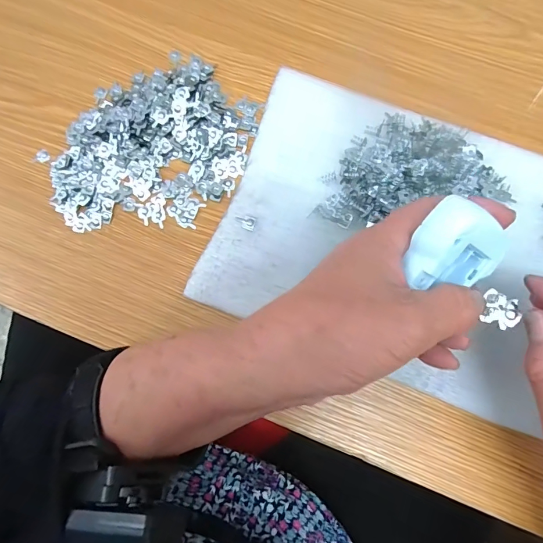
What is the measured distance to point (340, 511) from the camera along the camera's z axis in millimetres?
448

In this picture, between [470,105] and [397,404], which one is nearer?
[397,404]

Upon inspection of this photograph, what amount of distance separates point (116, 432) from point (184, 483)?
0.529 ft

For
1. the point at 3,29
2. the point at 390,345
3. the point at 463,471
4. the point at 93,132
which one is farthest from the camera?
the point at 3,29

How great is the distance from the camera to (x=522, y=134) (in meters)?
0.30

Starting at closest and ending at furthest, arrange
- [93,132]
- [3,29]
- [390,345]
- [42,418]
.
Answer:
[390,345]
[42,418]
[93,132]
[3,29]

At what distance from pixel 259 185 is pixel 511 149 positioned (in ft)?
0.60

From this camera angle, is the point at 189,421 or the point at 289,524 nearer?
the point at 189,421

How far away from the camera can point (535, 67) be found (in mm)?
308

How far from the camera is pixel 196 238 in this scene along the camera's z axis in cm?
28.9

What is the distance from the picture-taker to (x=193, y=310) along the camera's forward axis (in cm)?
27.8

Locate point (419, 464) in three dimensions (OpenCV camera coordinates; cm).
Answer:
(9.7, 12.6, 26.1)

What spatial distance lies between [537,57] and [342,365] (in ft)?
1.00

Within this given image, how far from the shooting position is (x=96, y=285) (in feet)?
0.94

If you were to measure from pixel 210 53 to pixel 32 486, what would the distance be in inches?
12.17

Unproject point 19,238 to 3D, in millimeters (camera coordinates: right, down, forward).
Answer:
(-187, -24, 296)

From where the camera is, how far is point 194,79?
1.006 feet

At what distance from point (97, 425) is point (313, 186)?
19.7 cm

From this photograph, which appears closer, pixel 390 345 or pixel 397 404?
pixel 390 345

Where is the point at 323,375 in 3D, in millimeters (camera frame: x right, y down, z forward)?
(22, 45, 171)

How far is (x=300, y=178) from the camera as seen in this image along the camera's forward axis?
0.929 feet

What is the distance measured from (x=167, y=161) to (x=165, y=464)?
0.21 metres

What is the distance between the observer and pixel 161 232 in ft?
0.96
